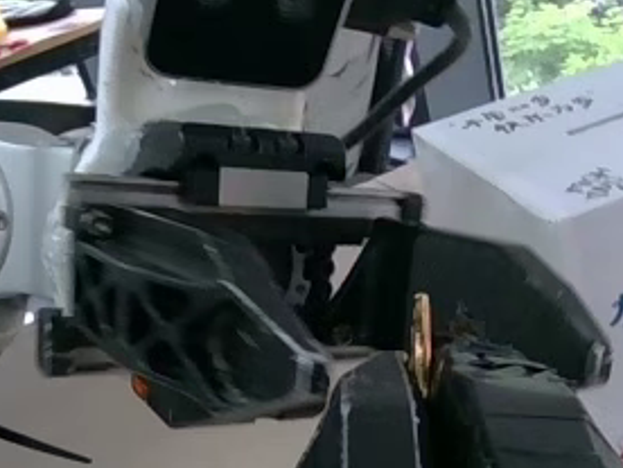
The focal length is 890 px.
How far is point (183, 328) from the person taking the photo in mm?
151

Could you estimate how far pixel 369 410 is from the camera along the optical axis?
0.074 metres

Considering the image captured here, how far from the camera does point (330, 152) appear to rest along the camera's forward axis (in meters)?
0.205

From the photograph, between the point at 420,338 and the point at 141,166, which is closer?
the point at 420,338

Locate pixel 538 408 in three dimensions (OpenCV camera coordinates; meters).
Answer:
(0.019, 0.015, 0.074)

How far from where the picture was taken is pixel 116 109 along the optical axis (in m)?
0.204

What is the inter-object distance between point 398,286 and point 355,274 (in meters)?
0.012

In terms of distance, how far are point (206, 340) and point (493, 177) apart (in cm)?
25.9

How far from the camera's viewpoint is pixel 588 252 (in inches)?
13.44

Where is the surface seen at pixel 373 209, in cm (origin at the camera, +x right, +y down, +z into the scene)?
(1.4, -0.6, 21.0)

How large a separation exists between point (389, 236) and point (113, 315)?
66mm

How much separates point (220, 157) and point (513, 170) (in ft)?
0.714

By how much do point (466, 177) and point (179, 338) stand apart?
0.271m

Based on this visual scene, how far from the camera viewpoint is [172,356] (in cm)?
15.5

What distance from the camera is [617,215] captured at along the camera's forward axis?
34.1 centimetres

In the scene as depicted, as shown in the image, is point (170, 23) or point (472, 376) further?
point (170, 23)

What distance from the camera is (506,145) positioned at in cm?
40.9

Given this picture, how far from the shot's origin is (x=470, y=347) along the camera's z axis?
0.087m

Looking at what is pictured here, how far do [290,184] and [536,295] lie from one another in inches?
2.46

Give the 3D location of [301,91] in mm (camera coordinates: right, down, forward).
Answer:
(-3, -34, 215)
